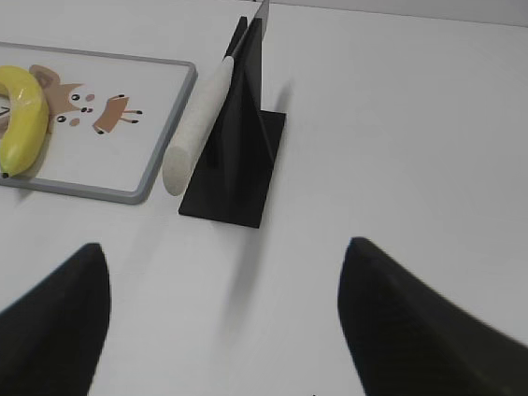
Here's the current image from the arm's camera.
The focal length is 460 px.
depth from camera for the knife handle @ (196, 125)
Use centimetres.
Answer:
about 29.5cm
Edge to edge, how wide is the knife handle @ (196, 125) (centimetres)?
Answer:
about 2.2cm
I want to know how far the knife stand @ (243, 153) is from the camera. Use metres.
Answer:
about 0.433m
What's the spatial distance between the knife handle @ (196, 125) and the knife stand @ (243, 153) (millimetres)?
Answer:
about 143mm
